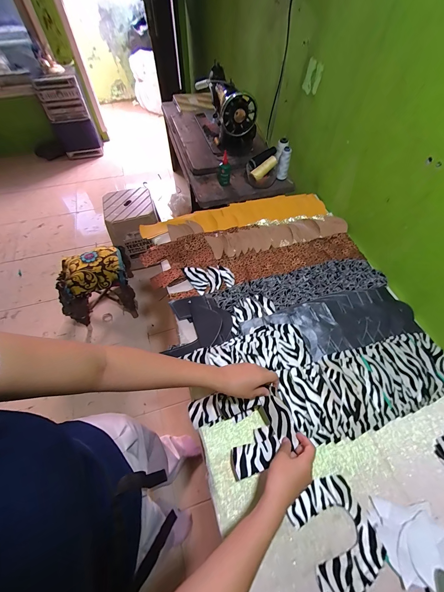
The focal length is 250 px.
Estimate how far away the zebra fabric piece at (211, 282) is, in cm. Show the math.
Edges: (186, 279), (235, 278)
Actual size ≈ 13.9 cm
Apparent size = √((235 - 186)² + (279 - 278)²) = 49 px
Distance from the camera = focal length · actual size / apparent size = 250 · 13.9 / 49 = 70.9 cm
